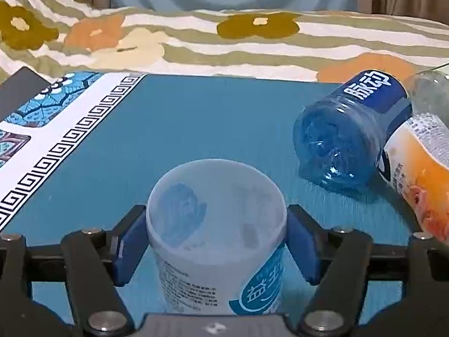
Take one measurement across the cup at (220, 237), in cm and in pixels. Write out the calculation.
Actual span ≈ 4.4 cm
Opposite edges: (149, 237), (284, 237)
Span in the image = 284 − 149 = 135 px
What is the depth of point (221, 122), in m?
0.34
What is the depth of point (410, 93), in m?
0.29
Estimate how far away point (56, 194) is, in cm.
26.9
